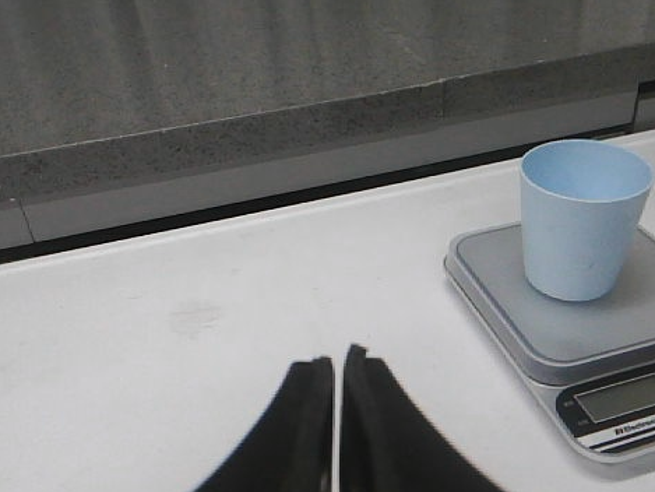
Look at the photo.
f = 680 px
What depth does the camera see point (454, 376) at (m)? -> 0.441
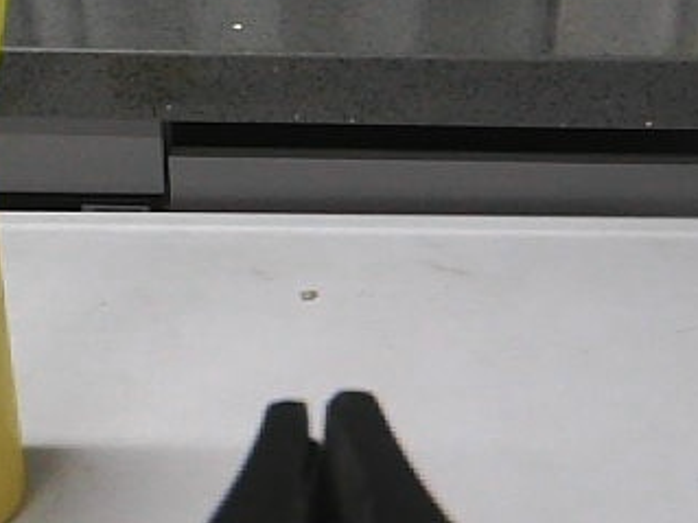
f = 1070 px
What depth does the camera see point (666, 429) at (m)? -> 0.445
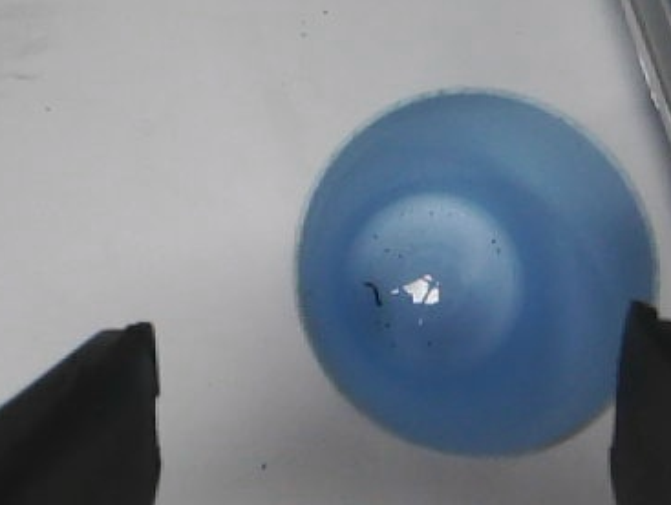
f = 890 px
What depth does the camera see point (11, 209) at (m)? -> 0.265
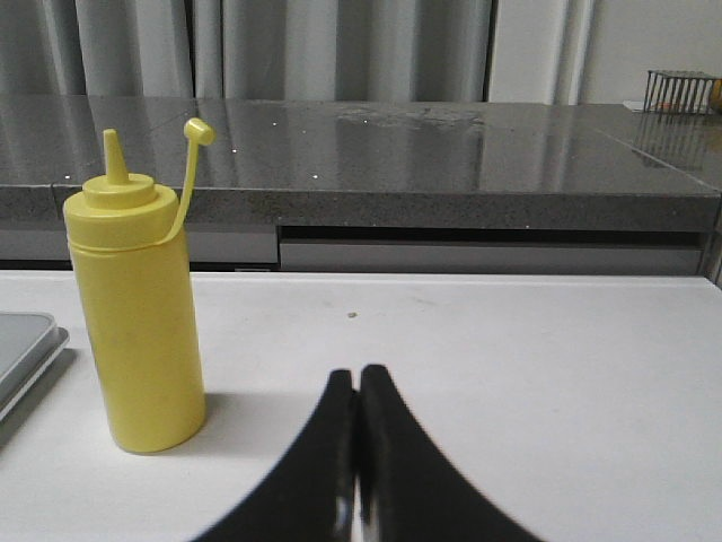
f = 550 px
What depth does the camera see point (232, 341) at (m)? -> 0.489
